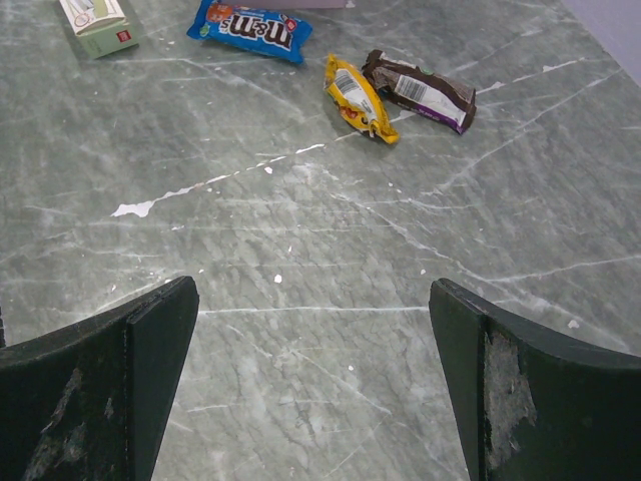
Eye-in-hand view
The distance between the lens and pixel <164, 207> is 36.9 cm.
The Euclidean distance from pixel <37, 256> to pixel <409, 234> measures 33.6 cm.
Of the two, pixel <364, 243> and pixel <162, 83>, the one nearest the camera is pixel <364, 243>.
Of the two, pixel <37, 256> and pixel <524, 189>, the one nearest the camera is pixel <37, 256>.
